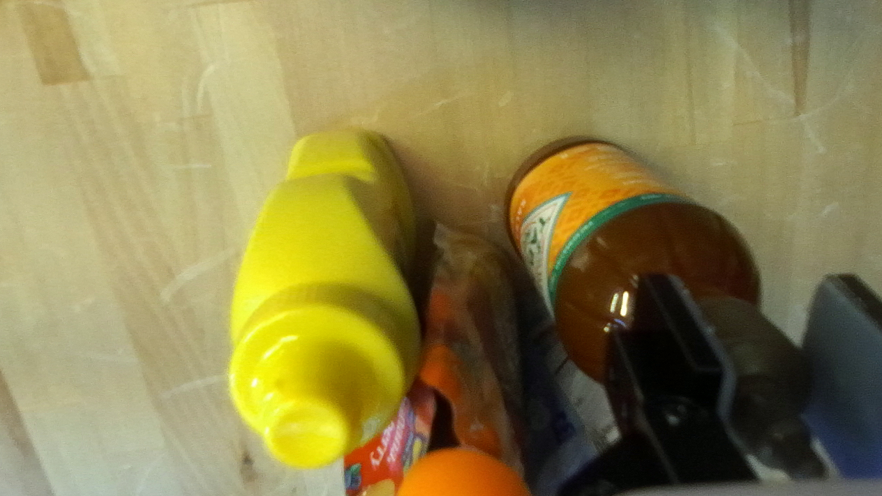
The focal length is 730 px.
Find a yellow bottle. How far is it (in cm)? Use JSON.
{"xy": [322, 369], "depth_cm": 15.7}
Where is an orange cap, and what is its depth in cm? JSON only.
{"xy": [462, 490], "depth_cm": 16.0}
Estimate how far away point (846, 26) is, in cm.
27.6
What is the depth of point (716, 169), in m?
0.295
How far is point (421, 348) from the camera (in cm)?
18.5
